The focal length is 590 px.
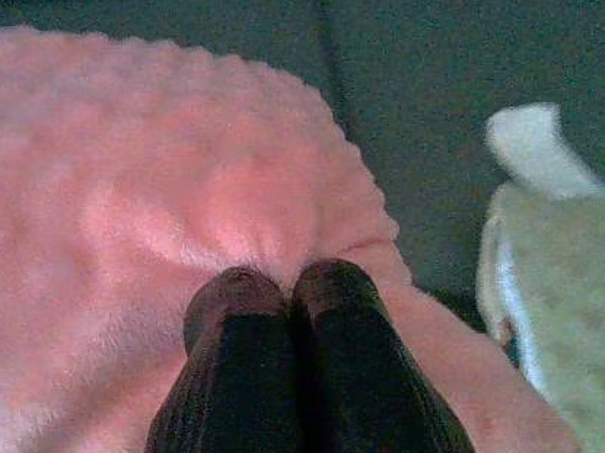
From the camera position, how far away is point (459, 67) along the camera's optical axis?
400 mm

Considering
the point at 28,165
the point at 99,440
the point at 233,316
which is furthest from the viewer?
the point at 28,165

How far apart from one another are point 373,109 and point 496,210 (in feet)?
0.339

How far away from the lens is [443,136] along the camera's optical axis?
0.369 metres

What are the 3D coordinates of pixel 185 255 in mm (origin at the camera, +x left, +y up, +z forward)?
(21, -5, 105)

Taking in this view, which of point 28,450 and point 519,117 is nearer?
point 28,450

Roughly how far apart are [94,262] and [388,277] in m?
0.057

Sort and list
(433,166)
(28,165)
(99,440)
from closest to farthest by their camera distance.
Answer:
(99,440), (28,165), (433,166)

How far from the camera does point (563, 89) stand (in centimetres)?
39.3

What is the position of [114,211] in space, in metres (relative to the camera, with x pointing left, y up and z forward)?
(0.037, 0.003, 0.112)

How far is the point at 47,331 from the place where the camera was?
0.338 ft

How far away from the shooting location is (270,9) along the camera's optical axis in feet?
1.378

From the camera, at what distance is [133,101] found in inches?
5.80

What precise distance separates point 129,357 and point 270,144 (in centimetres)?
5.5

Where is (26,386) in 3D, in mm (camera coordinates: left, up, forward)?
(49, -29, 99)

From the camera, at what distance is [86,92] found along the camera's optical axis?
0.494 feet

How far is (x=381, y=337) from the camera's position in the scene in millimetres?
70

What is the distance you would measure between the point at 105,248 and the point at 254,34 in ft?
1.076

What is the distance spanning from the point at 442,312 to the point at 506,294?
0.607ft

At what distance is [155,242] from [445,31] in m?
0.360

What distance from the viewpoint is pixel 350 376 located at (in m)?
0.066

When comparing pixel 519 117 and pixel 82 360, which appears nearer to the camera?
pixel 82 360

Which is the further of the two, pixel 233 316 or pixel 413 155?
pixel 413 155
